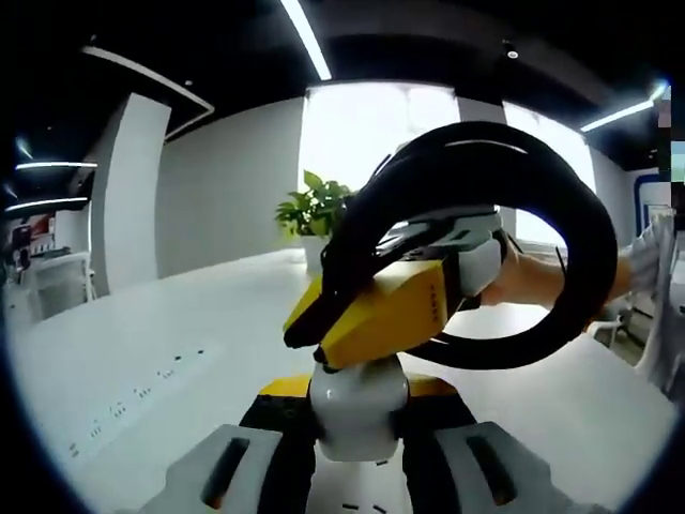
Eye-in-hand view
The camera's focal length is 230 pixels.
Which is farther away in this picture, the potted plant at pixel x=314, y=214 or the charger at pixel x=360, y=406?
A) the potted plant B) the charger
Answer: A
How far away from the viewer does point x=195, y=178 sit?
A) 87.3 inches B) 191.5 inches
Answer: A
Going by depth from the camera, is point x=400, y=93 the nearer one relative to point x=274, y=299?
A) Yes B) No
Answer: B
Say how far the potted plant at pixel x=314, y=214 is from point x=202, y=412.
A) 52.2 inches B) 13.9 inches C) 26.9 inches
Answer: C
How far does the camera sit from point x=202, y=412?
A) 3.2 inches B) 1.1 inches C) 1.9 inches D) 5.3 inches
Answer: D
